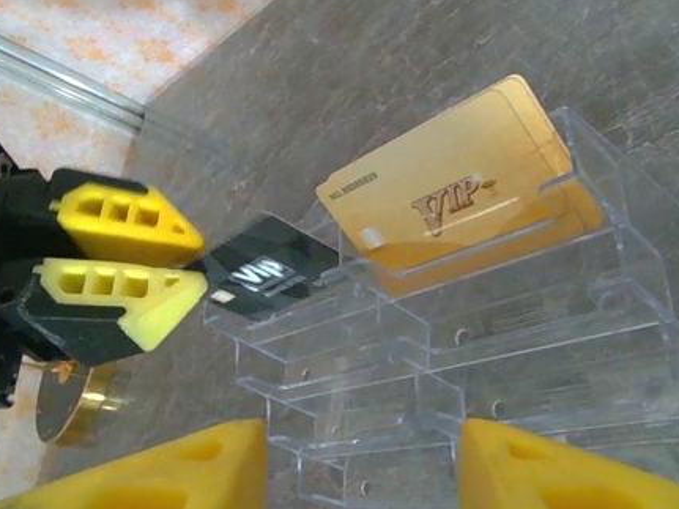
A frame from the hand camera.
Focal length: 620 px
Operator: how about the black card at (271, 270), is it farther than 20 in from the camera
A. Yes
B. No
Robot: B. No
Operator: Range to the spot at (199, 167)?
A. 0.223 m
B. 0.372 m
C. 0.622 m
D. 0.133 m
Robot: C. 0.622 m
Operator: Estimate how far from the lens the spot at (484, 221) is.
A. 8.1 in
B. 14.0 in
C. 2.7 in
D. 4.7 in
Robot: A. 8.1 in
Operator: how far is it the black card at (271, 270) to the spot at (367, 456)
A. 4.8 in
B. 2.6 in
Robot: A. 4.8 in
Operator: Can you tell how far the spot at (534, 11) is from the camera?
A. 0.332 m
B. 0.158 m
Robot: A. 0.332 m
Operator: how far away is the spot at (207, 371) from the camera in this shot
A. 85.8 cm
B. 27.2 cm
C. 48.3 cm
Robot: C. 48.3 cm
